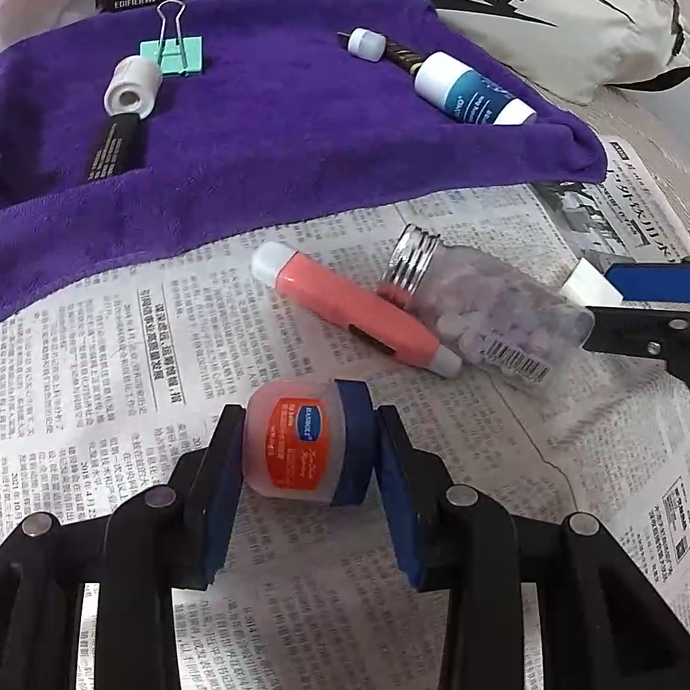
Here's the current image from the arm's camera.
(1) Is the breadth of the small petroleum jelly jar smaller than 0.74 inches?
Solution: No
(2) Of the newspaper at (78, 404) and the small petroleum jelly jar, which one is farther from the camera?
Solution: The newspaper
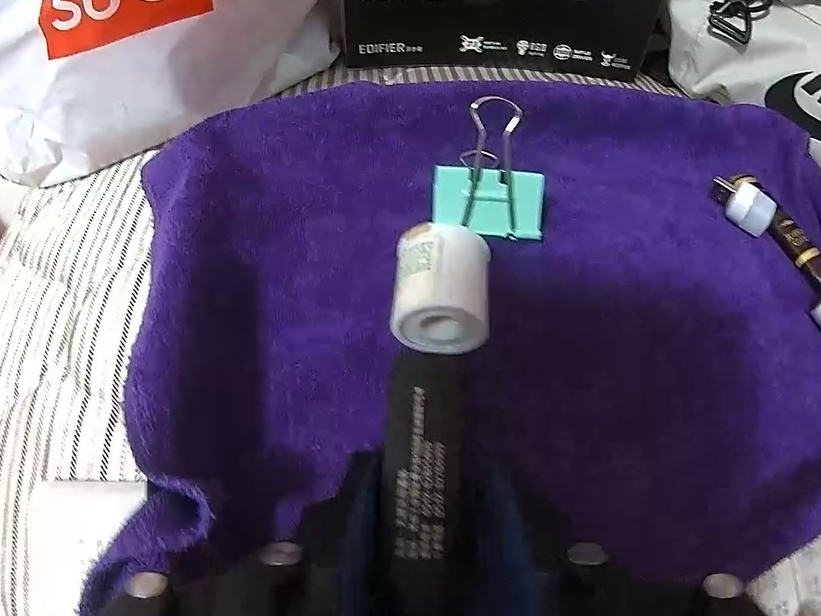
(3) Is the breadth of the white roll at (442, 300) smaller than 0.6 inches?
Solution: No
